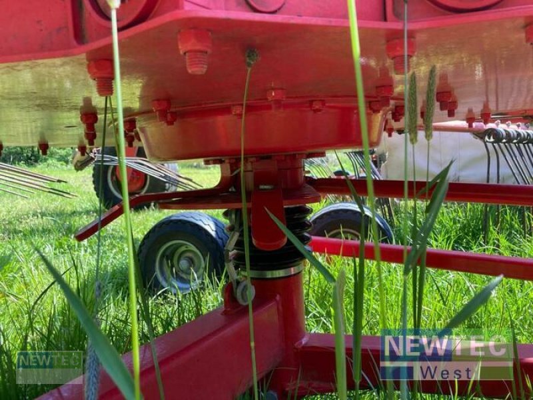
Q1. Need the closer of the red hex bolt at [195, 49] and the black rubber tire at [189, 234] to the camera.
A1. the red hex bolt

